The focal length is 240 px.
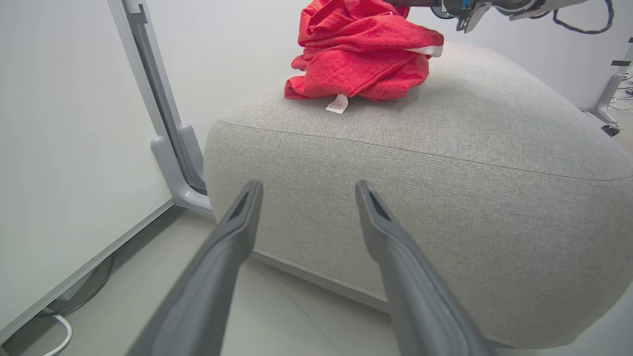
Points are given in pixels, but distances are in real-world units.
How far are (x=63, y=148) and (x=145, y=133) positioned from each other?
0.153 metres

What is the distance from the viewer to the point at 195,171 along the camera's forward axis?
0.671m

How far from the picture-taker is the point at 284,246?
380 millimetres

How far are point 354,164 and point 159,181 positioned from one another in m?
0.537

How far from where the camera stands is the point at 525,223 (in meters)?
0.215

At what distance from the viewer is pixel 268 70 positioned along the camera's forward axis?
899mm

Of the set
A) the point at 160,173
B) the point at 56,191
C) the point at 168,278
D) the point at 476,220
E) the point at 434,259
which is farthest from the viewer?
the point at 160,173

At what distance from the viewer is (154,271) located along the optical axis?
0.538m

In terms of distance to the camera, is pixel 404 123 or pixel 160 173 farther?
pixel 160 173

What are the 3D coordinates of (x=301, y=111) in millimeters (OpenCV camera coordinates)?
(-19, -80, 330)

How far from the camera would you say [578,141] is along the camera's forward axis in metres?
0.226

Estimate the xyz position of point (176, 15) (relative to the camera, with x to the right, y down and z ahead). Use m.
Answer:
(-0.321, -0.357, 0.543)

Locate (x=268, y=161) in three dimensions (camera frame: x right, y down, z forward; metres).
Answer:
(-0.064, -0.011, 0.323)

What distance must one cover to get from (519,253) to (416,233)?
93 mm

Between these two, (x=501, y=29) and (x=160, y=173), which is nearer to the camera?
(x=160, y=173)

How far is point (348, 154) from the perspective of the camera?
0.278 meters

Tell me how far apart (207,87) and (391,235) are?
723mm

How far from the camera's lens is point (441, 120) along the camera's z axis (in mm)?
269

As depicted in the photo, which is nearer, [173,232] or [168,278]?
[168,278]

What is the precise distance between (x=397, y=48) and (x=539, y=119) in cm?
17.3

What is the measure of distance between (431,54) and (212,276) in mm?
299

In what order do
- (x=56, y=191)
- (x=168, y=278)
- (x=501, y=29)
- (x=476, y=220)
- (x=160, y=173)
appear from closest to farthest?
(x=476, y=220), (x=56, y=191), (x=168, y=278), (x=160, y=173), (x=501, y=29)

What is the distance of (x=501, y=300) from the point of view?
0.251 metres
